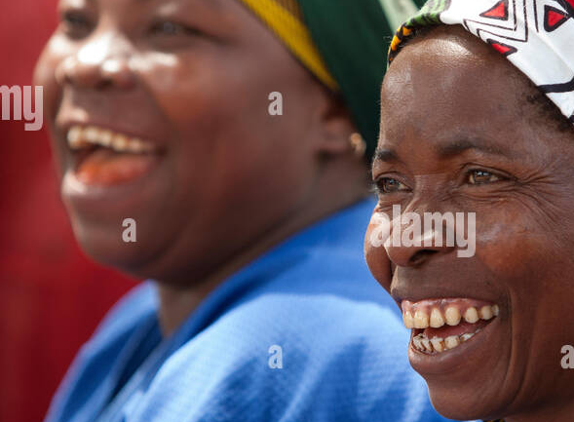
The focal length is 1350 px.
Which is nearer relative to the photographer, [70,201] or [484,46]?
[484,46]

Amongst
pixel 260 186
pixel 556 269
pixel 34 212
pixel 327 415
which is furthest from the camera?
pixel 34 212

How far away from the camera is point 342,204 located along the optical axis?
2784mm

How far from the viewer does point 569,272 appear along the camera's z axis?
182 cm

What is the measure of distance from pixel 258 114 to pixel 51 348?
4.86ft

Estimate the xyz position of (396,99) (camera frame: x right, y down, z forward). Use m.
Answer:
(0.16, -0.16, 1.95)

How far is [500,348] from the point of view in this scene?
1848 millimetres

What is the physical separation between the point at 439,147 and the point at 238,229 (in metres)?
0.90

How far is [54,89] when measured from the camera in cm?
289

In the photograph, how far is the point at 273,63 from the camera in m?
2.67

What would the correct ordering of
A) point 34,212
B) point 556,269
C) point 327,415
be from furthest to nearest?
point 34,212 → point 327,415 → point 556,269

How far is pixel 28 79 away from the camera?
4178 millimetres

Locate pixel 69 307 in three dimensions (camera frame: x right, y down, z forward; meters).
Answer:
(-0.62, 0.28, 3.94)

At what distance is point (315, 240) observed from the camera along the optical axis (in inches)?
104

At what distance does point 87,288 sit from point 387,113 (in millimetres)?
2167

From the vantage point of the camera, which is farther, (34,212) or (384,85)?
(34,212)

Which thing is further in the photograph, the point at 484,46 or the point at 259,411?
the point at 259,411

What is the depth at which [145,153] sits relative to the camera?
2726 millimetres

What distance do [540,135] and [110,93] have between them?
113cm

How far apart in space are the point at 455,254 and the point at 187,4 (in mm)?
998

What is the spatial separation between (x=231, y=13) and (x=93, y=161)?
42 cm

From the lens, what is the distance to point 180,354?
246cm

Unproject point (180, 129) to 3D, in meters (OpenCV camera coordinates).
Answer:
(-0.20, -0.16, 2.66)
